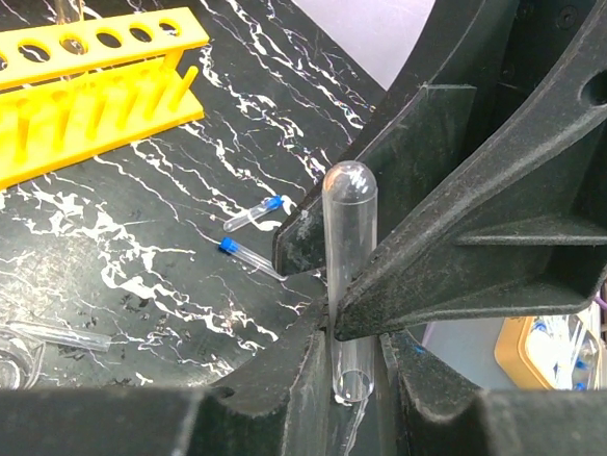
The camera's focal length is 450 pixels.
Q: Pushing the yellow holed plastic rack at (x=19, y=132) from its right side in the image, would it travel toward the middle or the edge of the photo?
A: The edge
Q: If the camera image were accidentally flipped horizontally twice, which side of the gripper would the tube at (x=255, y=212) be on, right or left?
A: Left
